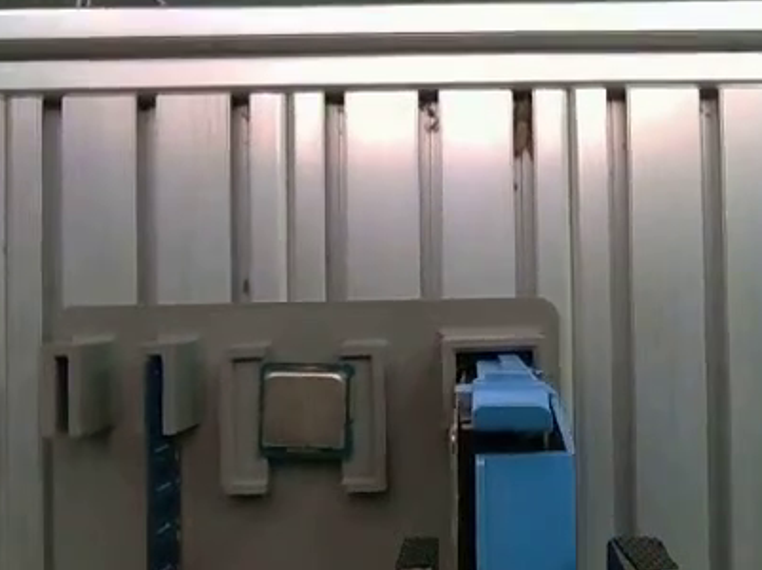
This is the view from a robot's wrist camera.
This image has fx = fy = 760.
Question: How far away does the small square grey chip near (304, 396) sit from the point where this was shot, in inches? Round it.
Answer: 12 in, roughly.

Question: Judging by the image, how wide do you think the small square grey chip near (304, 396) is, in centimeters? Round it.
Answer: 3 cm wide.

